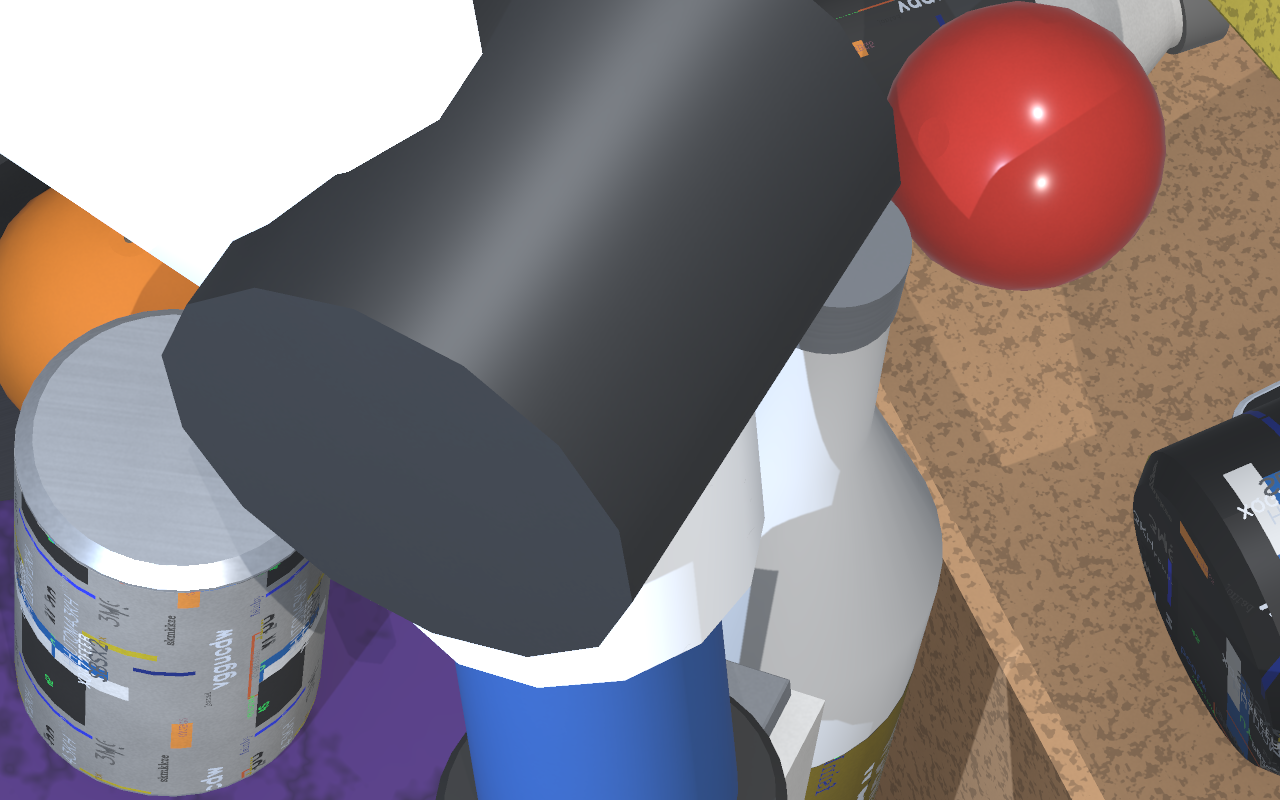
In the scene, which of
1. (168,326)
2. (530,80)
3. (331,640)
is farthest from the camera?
(331,640)

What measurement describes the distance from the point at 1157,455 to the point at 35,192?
0.29 m

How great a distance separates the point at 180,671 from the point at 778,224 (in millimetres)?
407

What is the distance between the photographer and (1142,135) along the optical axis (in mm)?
1283

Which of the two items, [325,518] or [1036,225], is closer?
[325,518]

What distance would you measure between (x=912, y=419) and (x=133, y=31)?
1.796 ft

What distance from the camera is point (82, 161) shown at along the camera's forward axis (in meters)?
0.83

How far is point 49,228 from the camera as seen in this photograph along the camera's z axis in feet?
4.20

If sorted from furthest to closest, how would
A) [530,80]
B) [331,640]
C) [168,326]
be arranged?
[331,640] → [168,326] → [530,80]

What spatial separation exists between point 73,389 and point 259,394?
1.214 ft

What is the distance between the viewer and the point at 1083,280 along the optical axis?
1372 mm

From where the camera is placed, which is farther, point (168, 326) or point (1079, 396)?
point (1079, 396)

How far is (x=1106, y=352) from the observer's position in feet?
4.47

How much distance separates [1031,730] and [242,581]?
0.587 feet

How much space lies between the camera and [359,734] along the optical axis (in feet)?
4.22

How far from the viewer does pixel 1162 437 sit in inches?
53.13

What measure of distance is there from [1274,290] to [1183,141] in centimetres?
5.0

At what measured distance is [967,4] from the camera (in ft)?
4.39

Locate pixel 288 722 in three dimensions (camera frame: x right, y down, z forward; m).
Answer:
(-0.084, 0.077, 1.267)

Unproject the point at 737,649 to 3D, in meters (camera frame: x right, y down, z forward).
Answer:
(0.020, 0.051, 1.085)

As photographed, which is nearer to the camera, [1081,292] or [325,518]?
[325,518]

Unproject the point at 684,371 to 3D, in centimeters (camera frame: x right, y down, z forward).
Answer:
(0.7, -0.4, 82.3)

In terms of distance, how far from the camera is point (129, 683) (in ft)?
4.01
